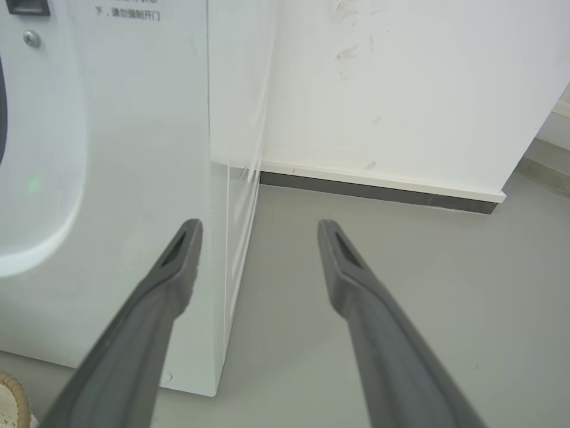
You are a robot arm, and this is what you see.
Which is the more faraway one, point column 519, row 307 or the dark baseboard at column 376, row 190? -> The dark baseboard at column 376, row 190, by depth.
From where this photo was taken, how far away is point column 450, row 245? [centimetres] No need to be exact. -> Roughly 77 cm.
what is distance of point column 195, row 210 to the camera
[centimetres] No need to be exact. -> Looks like 19 cm.
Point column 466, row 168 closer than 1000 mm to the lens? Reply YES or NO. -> YES
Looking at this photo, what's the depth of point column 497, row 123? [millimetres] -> I'd say 746 mm.
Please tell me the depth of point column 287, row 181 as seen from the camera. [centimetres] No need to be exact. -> 88 cm.
